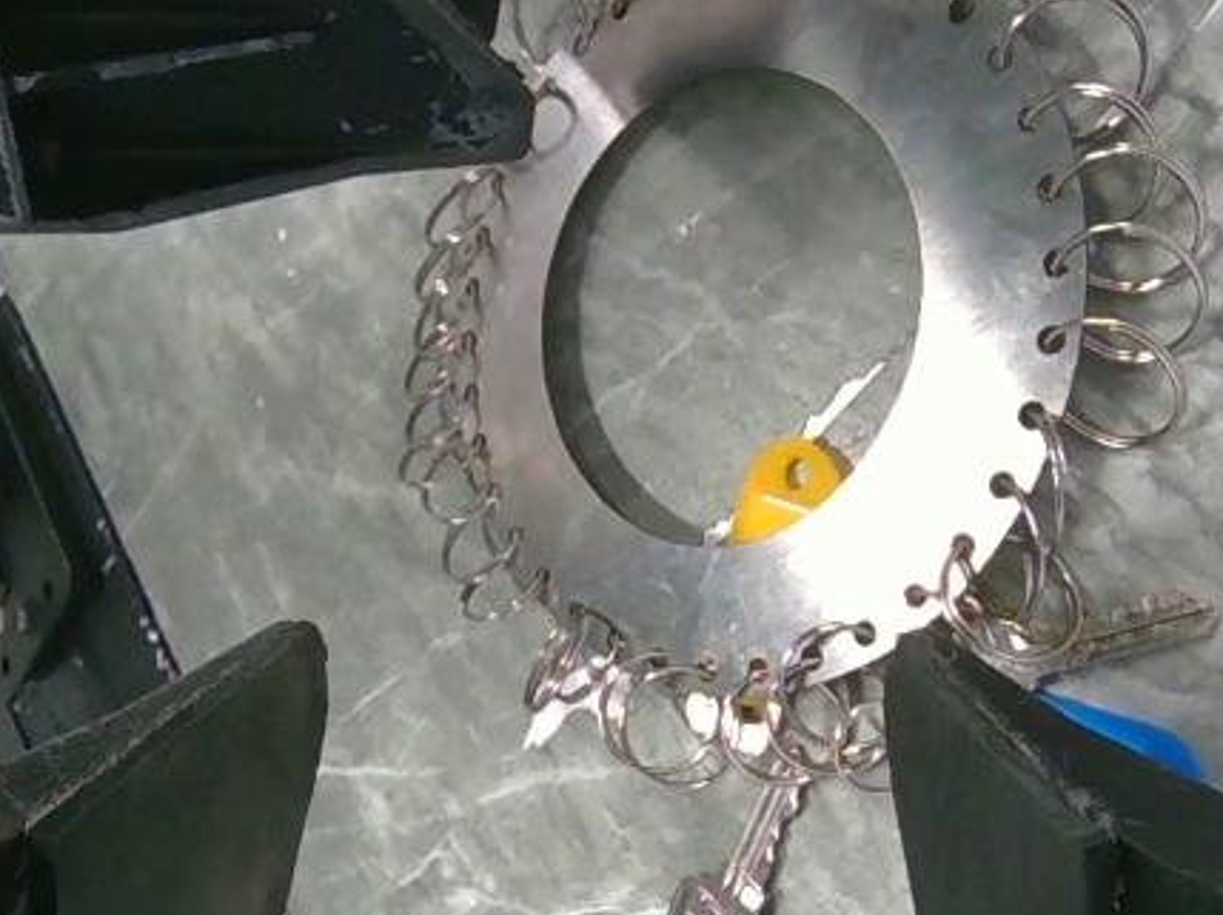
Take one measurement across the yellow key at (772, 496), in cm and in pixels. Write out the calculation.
Real size ~ 2.5 cm
Endpoints: (729, 540), (823, 446)
Size in pixels = sqrt((823 - 729)**2 + (540 - 446)**2) = 133 px
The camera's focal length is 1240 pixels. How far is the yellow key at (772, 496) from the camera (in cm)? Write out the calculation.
Distance from the camera = focal length * real size / size in pixels = 1240 * 2.5 / 133 = 23.3 cm
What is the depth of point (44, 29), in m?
0.167
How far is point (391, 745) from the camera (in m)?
0.297
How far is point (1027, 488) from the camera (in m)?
0.186
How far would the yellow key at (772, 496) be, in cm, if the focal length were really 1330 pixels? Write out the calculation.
Distance from the camera = focal length * real size / size in pixels = 1330 * 2.5 / 133 = 25.0 cm
